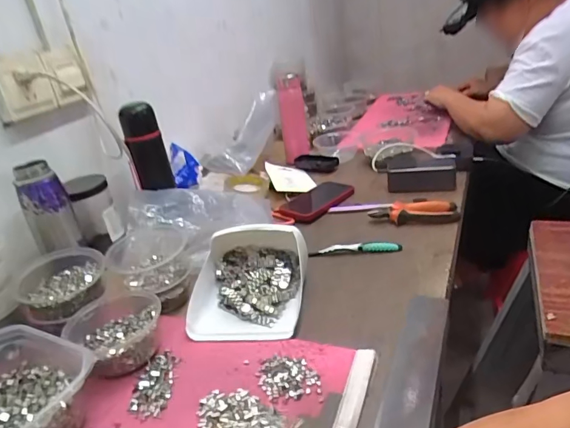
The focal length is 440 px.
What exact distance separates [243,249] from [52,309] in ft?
0.881

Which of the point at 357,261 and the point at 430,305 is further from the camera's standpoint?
the point at 357,261

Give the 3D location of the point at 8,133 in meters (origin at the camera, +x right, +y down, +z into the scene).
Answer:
(-0.427, -0.124, 0.678)

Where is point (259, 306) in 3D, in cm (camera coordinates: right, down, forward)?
(-3.4, 12.5, 58.7)

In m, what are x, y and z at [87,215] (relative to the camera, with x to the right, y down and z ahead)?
(-0.356, 0.003, 0.791)

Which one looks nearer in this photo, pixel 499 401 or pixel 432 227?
pixel 432 227

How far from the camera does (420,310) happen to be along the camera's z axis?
1.832ft

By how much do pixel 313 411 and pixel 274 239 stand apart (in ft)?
0.944

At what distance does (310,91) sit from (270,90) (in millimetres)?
442

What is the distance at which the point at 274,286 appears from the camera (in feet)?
1.999

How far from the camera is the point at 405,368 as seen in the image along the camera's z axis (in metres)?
0.480

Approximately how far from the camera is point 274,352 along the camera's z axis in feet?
1.702

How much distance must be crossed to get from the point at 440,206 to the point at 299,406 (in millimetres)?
475

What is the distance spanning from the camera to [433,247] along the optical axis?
0.687m

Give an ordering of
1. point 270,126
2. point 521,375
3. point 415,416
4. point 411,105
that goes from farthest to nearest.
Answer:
point 411,105, point 270,126, point 521,375, point 415,416

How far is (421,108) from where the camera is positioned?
1.360 meters

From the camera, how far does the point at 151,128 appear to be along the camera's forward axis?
0.817 meters

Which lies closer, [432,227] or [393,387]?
[393,387]

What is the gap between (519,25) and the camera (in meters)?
1.085

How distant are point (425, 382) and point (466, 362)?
1.176m

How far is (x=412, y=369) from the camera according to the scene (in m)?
0.475

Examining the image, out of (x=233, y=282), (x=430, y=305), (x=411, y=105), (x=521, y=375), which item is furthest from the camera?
(x=411, y=105)

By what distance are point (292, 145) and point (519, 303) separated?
72.9 centimetres
